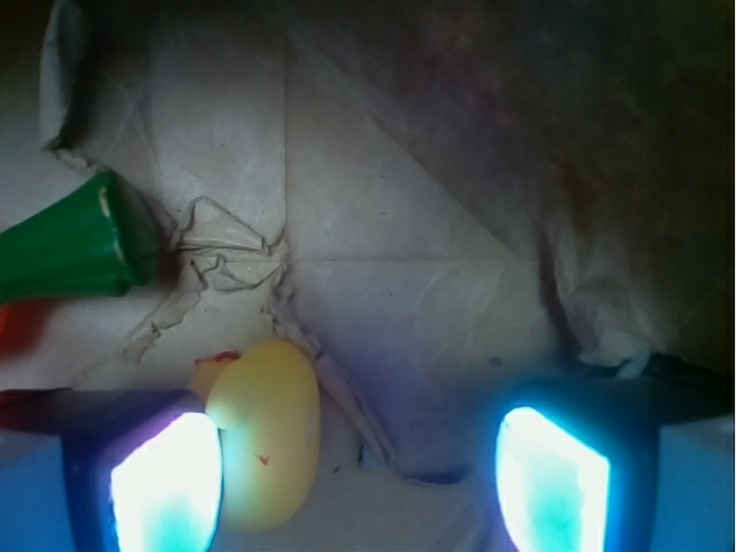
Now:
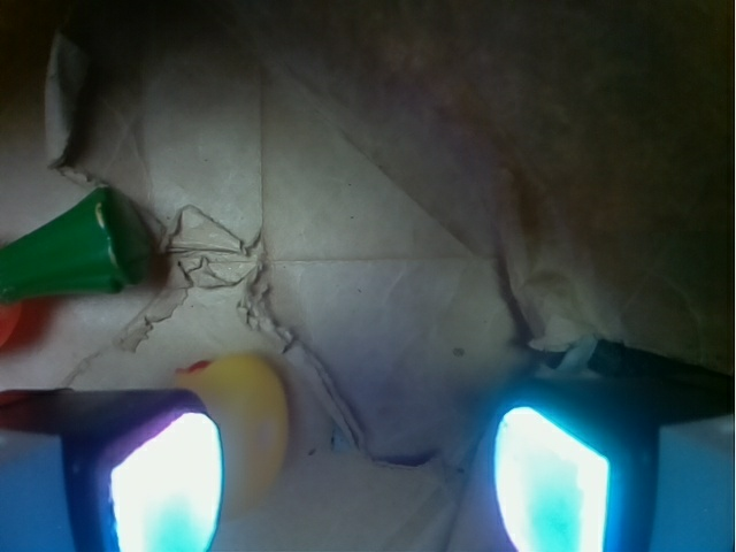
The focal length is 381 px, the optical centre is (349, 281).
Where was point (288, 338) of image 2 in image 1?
[317, 347]
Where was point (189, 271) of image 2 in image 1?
[203, 272]
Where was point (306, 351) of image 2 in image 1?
[334, 361]
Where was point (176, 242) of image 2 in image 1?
[188, 238]
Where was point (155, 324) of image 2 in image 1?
[163, 331]
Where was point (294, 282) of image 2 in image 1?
[321, 284]
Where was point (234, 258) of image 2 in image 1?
[253, 257]
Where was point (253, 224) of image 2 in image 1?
[275, 219]
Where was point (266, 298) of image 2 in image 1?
[291, 302]
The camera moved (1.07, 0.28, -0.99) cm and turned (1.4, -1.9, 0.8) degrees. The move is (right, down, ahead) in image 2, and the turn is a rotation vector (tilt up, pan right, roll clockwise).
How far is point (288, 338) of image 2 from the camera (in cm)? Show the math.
In image 1: (317, 347)
Lens distortion: small
Corrected for the turn = (317, 347) rotated by (-1.4, 1.9, -0.8) degrees = (331, 357)
Disparity in x = 331 - 288 = 43 px
Pixels from centre = 331 - 349 = -18 px
Depth = (focal length * move right - pixels from centre * move ahead) / disparity = (381 * 1.07 - (-18) * (-0.99)) / 43 = (407.67 - 17.82) / 43 = 389.85 / 43 = 9.1 cm
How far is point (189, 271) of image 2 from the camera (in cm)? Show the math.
In image 1: (203, 272)
Lens distortion: small
Corrected for the turn = (203, 272) rotated by (-1.4, 1.9, -0.8) degrees = (217, 283)
Disparity in x = 217 - 189 = 28 px
Pixels from centre = 217 - 349 = -132 px
Depth = (focal length * move right - pixels from centre * move ahead) / disparity = (381 * 1.07 - (-132) * (-0.99)) / 28 = (407.67 - 130.68) / 28 = 276.99 / 28 = 9.9 cm
